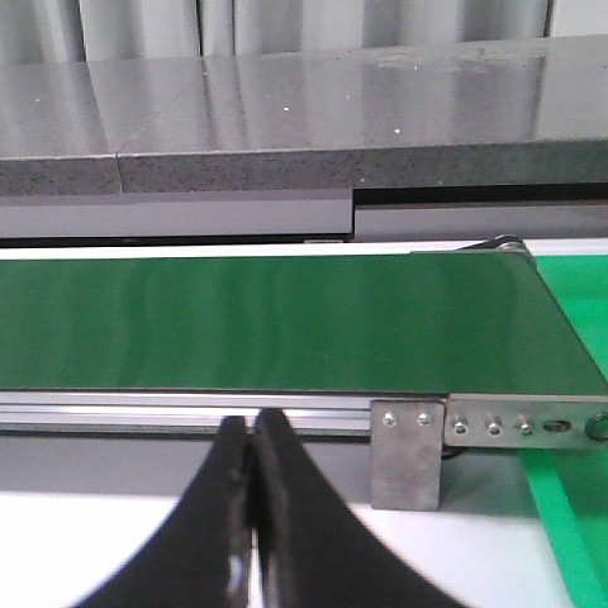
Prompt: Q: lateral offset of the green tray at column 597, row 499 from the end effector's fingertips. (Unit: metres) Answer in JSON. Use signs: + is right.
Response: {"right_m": 0.172}

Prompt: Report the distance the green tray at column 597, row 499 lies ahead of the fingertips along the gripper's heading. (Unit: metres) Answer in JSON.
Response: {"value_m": 0.163}

